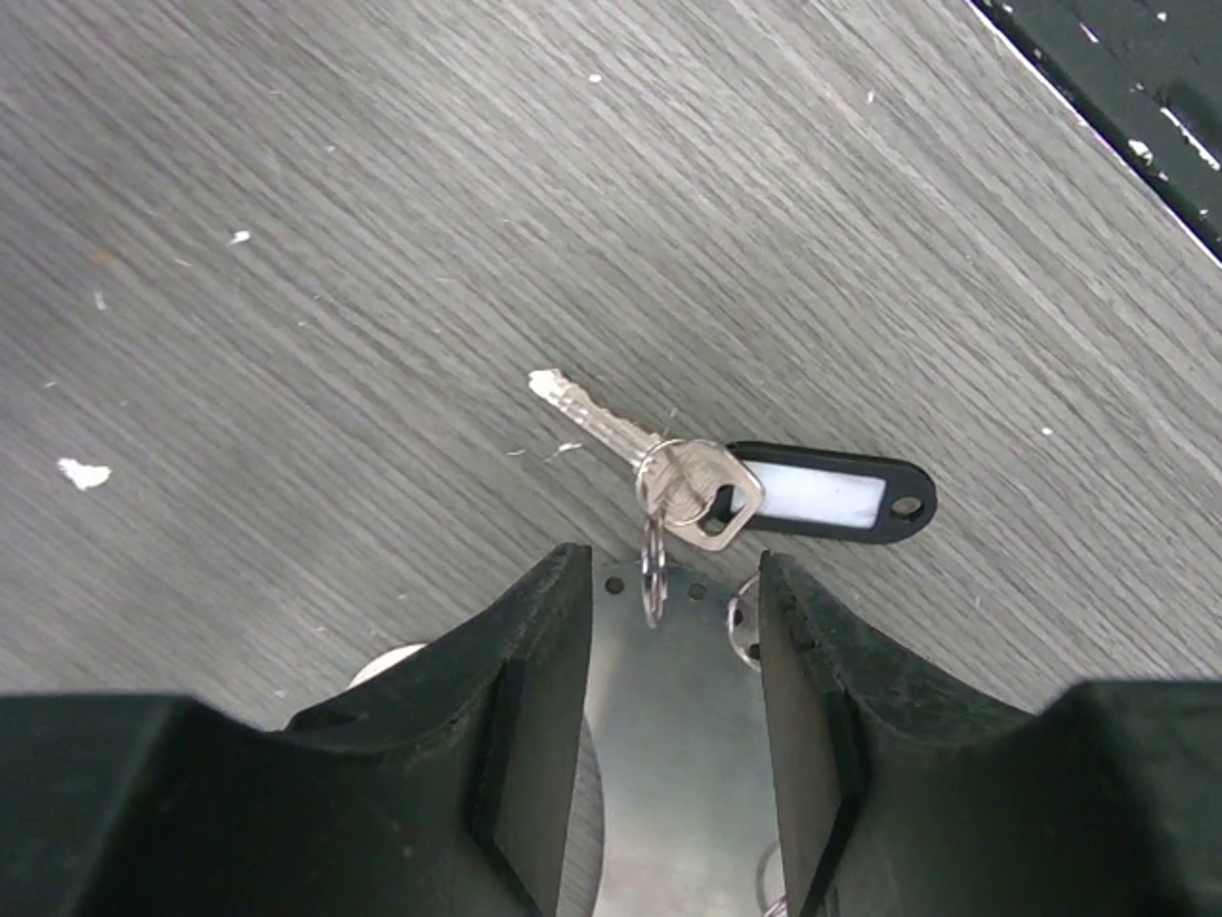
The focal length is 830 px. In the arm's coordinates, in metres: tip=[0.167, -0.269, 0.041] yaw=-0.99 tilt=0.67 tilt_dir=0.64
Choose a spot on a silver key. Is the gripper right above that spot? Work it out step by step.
Silver key: pixel (684, 469)
Going straight down, the gripper lands at: (681, 525)
Error right in the image ≈ 0.001 m
Error up in the image ≈ 0.012 m
Image right, in the arm's axes = (cos(yaw), sin(yaw)) = (cos(-0.99), sin(-0.99)) = (0.549, -0.836)
Image up, in the arm's axes = (-sin(yaw), cos(yaw)) = (0.836, 0.549)
Move = error right × image right + error up × image up = 0.001 × (0.549, -0.836) + 0.012 × (0.836, 0.549) = (0.011, 0.006) m
New position = tip + move = (0.167, -0.269) + (0.011, 0.006) = (0.178, -0.263) m
Length of the move = √(0.011² + 0.006²) = 0.013 m
Lined up (within 0.02 m)? 0.013 < 0.02, so yes
